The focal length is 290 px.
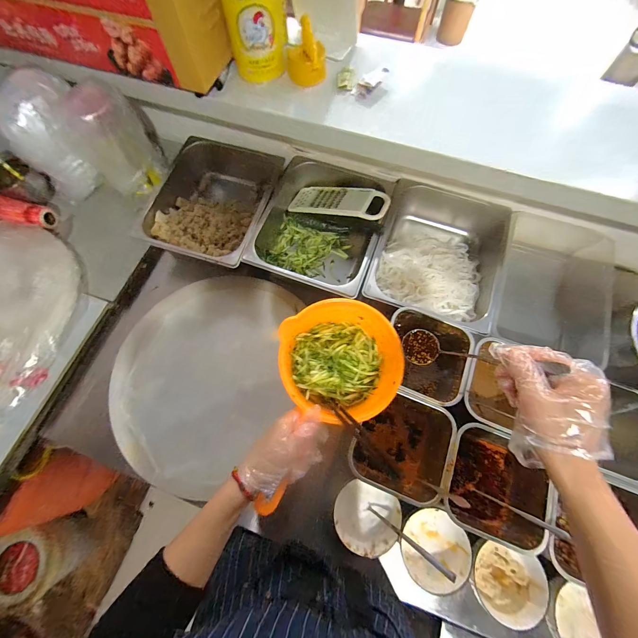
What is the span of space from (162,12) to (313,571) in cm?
87.6

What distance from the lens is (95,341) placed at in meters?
0.653

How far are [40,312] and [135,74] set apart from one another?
0.503 m

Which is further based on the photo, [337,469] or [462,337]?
[337,469]

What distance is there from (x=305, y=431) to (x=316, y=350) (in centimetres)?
14.1

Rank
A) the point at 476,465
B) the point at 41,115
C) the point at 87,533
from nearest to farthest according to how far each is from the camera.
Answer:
the point at 476,465, the point at 41,115, the point at 87,533

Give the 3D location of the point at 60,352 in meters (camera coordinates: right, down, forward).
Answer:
(-0.550, 0.072, 0.607)

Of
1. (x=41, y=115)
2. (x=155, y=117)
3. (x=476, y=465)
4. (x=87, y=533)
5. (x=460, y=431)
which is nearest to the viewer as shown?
(x=460, y=431)

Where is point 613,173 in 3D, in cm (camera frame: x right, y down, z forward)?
(87.8, -43.4, 84.9)

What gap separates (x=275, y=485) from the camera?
337 millimetres

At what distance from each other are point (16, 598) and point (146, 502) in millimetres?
407

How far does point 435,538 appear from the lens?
50.3 cm

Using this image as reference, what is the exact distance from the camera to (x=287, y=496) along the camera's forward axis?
0.592 m

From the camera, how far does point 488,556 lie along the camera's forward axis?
19.78 inches

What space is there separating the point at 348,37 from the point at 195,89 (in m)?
0.341

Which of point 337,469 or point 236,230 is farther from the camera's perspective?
point 236,230

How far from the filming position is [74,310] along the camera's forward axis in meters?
0.634

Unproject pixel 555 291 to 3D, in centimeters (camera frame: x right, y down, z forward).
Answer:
(56.6, -6.6, 68.0)

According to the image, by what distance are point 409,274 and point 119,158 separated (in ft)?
2.319

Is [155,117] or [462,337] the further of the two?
[155,117]

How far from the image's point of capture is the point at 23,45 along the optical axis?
57.2 cm

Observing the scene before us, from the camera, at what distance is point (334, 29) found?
608 millimetres

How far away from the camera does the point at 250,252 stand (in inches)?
24.60
